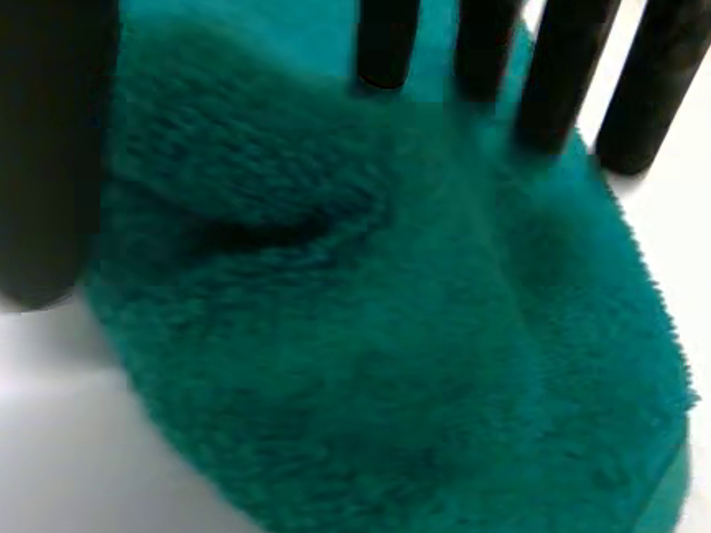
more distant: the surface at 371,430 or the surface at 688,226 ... the surface at 688,226
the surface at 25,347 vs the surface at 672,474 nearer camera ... the surface at 25,347
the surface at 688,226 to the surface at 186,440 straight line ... 0.214 m
